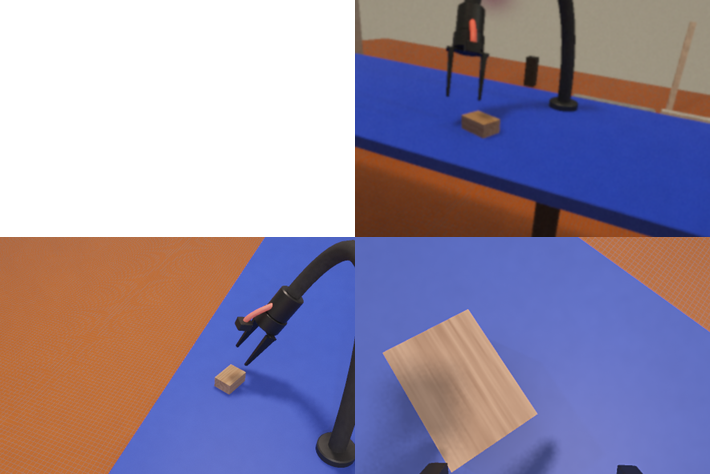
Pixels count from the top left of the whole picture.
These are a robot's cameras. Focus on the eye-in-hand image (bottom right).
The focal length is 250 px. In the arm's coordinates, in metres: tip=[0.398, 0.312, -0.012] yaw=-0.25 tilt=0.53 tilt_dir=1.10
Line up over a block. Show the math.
Block: at (459, 388)
Where the gripper would land: (520, 459)
Gap right in the picture ~ -0.037 m
Gap up in the picture ~ 0.038 m
Picture right, in the arm's axes = (cos(yaw), sin(yaw)) = (cos(-0.25), sin(-0.25)) = (0.969, -0.247)
Picture up, in the arm's axes = (-sin(yaw), cos(yaw)) = (0.247, 0.969)
Move = gap right * picture right + gap up * picture up = -0.037 * (0.969, -0.247) + 0.038 * (0.247, 0.969) = (-0.026, 0.046) m
Target = tip + move = (0.398, 0.312) + (-0.026, 0.046) = (0.372, 0.358) m
Distance to move = sqrt((-0.026)**2 + 0.046**2) = 0.053 m
Already lined up (within 0.02 m)? 0.053 >= 0.02, so no
